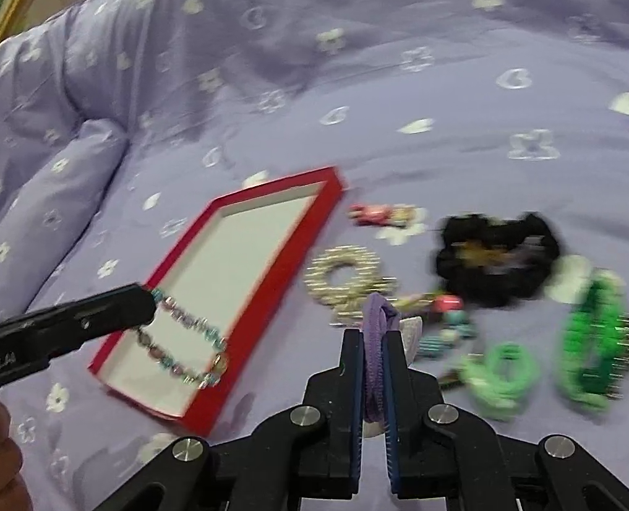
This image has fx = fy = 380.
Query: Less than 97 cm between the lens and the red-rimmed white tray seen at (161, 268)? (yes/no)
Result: Yes.
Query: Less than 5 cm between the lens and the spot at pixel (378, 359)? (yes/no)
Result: No.
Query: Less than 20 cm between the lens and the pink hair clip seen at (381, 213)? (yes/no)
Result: No.
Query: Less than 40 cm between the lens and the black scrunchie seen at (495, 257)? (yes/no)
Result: Yes.
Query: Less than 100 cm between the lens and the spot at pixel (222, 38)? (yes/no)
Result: Yes.
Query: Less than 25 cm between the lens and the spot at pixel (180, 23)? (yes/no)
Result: No.
